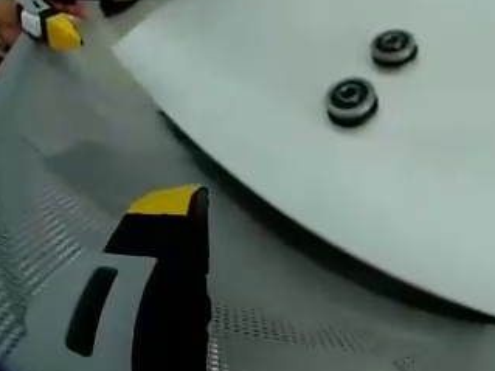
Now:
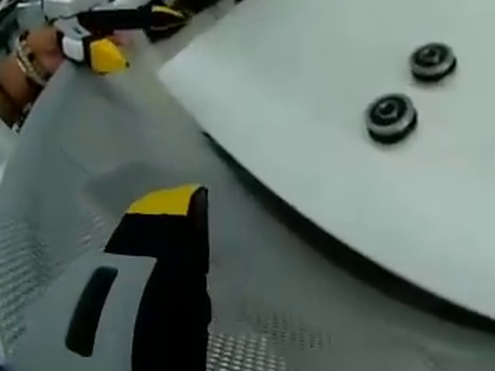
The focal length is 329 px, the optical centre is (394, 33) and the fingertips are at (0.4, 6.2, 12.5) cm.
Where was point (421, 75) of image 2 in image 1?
[382, 60]
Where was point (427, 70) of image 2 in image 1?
[388, 56]
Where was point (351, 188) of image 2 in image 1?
[312, 172]
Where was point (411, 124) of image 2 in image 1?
[372, 109]
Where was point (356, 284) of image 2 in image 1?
[319, 271]
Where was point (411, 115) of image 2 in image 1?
[373, 100]
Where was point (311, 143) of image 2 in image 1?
[270, 125]
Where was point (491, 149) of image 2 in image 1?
[452, 138]
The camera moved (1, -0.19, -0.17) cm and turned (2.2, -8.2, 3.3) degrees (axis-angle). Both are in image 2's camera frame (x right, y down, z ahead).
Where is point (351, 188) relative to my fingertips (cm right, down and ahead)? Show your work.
Same point in image 1: (312, 172)
Lens distortion: too large to triangulate
Depth by eye ≈ 22.8 cm
Right of the camera ≈ -3.3 cm
Down from the camera ≈ 11.7 cm
Offset = (right, down, depth) - fingertips = (-3.3, 11.7, 22.8) - (0.4, 6.2, 12.5) = (-3.7, 5.5, 10.3) cm
Between the fingers? no
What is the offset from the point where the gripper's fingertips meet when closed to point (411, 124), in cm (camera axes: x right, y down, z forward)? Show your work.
Same point in image 1: (372, 109)
Lens distortion: small
With the camera's turn undone = (372, 109) rotated by (-2.2, 8.2, -3.3) degrees = (424, 122)
Shift in x = 424 - 411 = 13 px
Pixels from centre = 424 - 394 = 30 px
Depth = (focal length · move right - pixels from centre · move ahead) / shift = (329 · 1 - 30 · (-0.17)) / 13 = (329 - (-5.1)) / 13 = 334.1 / 13 = 25.7 cm
Right of the camera ≈ 1.3 cm
Down from the camera ≈ 7.3 cm
Offset = (right, down, depth) - fingertips = (1.3, 7.3, 25.7) - (0.4, 6.2, 12.5) = (0.9, 1.1, 13.2) cm
Between the fingers? no
